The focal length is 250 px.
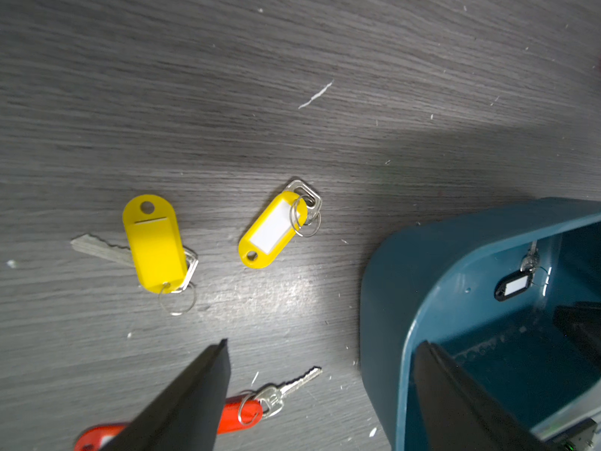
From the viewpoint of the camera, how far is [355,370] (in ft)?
0.66

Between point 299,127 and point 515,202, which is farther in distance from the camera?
point 515,202

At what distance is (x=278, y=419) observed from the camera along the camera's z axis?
191mm

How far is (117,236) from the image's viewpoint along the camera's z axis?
5.05 inches

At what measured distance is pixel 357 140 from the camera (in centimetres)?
15.1

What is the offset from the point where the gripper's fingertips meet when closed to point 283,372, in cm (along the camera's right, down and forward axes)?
(-1.8, 4.9, 8.5)

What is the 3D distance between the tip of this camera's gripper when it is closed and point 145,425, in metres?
0.06

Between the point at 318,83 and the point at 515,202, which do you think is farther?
the point at 515,202

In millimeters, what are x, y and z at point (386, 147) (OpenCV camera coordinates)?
(56, -47, 159)

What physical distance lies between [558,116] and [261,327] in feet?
0.94

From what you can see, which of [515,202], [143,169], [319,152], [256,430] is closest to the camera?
[143,169]

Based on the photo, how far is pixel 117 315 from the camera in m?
0.14

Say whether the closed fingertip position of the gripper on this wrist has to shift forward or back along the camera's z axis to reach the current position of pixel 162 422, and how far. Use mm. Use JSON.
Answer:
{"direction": "back", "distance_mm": 34}

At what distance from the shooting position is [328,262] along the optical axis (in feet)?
0.55

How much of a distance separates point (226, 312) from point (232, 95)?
0.11 meters

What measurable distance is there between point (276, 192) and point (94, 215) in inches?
3.39

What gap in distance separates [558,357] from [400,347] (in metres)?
0.22

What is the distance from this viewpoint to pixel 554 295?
0.24m

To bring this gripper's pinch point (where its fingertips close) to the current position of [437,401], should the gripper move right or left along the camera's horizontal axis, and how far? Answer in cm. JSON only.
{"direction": "right", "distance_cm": 3.7}

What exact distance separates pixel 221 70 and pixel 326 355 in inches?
7.21

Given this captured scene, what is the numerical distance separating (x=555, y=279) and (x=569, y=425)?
0.34 metres

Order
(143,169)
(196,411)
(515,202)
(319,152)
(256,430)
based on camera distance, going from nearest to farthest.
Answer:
(196,411)
(143,169)
(319,152)
(256,430)
(515,202)

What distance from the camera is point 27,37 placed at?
101 millimetres

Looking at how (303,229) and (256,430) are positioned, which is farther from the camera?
(256,430)

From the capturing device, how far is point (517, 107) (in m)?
0.18

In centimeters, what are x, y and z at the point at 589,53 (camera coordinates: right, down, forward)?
(24.2, -13.5, 19.1)

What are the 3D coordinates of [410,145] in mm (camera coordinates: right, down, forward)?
(74, -51, 163)
